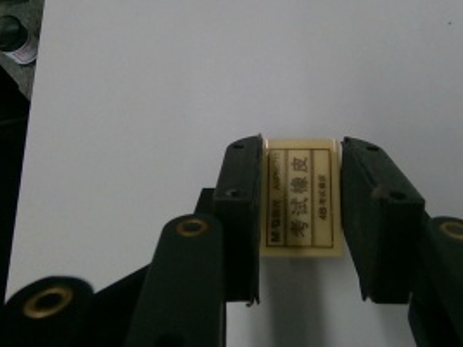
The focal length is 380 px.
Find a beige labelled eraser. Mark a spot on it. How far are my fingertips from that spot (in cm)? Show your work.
Where the fingertips would meet: pixel (293, 161), depth: about 11.2 cm
Beige labelled eraser: pixel (301, 168), depth: about 8.7 cm
Ahead = object depth - fingertip depth = 8.7 - 11.2 = -2.5 cm
Right of the fingertips: about 0.0 cm
Down from the fingertips: about 0.0 cm
Straight-line distance = sqrt(ahead^2 + right^2 + down^2) = sqrt((-2.5)^2 + 0.0^2 + 0.0^2) = 2.5 cm
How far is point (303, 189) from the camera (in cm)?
8.6
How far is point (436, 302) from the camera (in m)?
0.061
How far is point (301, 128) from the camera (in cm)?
13.1
